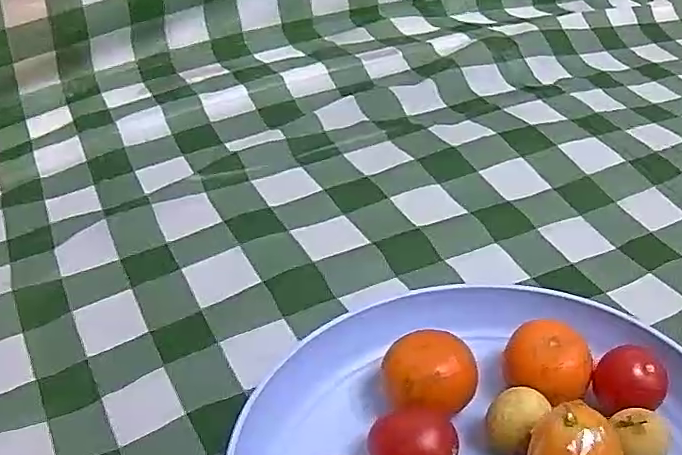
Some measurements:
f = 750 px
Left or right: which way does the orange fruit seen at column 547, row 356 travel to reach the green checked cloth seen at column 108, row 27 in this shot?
left
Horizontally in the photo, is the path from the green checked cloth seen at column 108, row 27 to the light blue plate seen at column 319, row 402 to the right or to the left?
right
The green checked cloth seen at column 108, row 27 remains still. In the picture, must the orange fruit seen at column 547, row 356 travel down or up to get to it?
up
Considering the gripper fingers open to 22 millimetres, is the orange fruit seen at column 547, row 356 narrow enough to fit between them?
no
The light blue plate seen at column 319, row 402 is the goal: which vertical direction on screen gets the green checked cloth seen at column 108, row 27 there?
down
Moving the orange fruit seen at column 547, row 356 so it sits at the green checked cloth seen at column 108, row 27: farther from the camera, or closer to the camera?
farther
